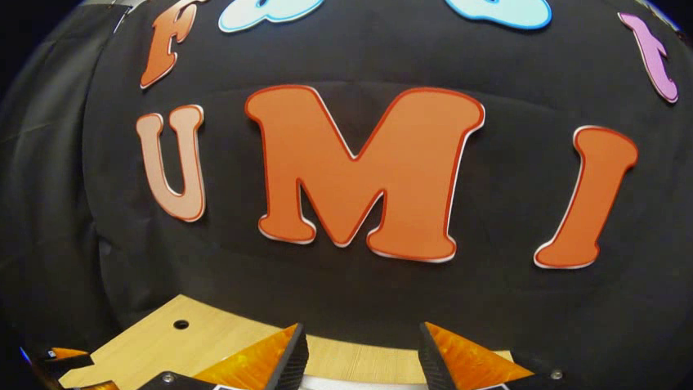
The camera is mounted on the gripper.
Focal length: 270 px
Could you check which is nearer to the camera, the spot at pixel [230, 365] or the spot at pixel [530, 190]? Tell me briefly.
The spot at pixel [230, 365] sits closer.

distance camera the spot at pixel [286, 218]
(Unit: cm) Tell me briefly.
Approximately 45.6cm.

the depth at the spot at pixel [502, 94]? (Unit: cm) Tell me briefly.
29.7cm or so.

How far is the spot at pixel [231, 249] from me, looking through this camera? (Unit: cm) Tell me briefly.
It's 53.6cm away.

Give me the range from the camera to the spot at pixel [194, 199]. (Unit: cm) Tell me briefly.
It's 51.7cm away.

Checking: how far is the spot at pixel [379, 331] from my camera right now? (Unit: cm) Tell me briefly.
That's 51.6cm.

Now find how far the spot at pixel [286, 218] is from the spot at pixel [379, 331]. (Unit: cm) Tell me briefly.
35.4cm

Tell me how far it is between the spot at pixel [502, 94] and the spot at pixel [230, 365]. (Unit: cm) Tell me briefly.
It's about 42.3cm.

